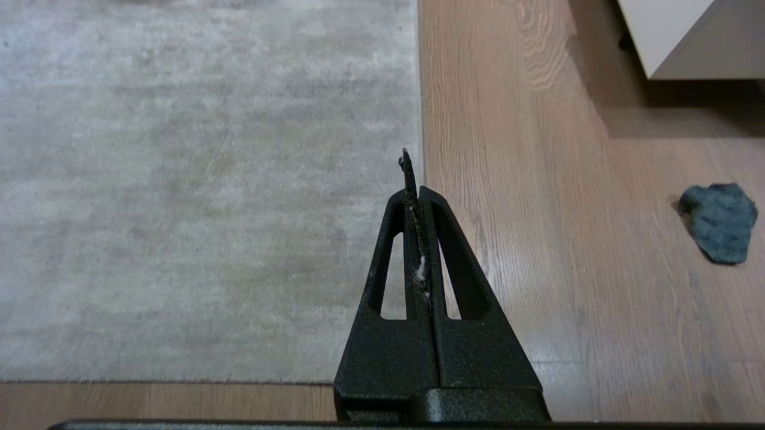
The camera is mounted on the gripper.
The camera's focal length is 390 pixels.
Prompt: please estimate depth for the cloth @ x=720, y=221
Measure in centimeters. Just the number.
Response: 74.2

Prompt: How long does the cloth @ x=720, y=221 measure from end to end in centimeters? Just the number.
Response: 16.1

